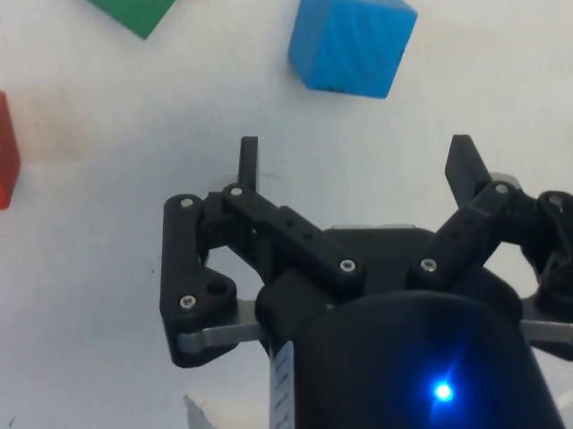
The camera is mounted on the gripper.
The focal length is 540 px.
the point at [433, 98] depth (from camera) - 37.8 cm.
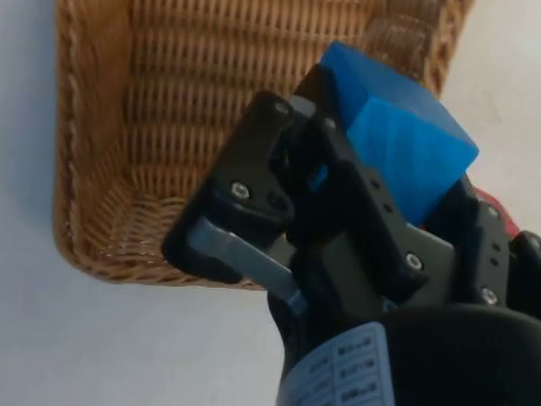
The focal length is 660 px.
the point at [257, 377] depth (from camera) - 52.1 cm.
